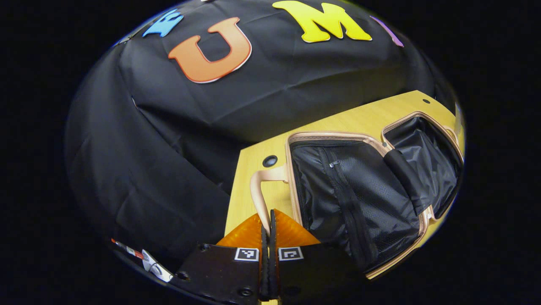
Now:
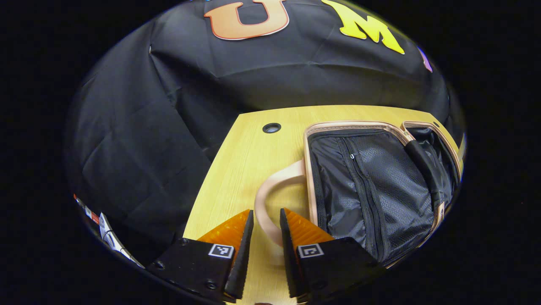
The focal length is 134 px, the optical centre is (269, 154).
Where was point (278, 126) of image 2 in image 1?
[275, 158]
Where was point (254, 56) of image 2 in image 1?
[234, 96]
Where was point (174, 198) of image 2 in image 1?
[206, 230]
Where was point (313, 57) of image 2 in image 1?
[287, 82]
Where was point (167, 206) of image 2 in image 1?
[201, 238]
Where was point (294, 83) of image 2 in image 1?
[278, 112]
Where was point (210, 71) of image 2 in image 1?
[201, 118]
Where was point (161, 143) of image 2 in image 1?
[181, 188]
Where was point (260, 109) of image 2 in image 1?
[257, 141]
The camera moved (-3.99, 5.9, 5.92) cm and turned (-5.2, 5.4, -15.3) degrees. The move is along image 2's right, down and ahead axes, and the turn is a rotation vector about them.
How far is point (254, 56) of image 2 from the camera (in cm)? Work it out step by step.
In image 1: (234, 96)
Lens distortion: too large to triangulate
Depth by eye: about 30.3 cm
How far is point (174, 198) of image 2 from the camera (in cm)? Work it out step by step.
In image 1: (206, 230)
Lens distortion: too large to triangulate
Depth by eye: about 44.2 cm
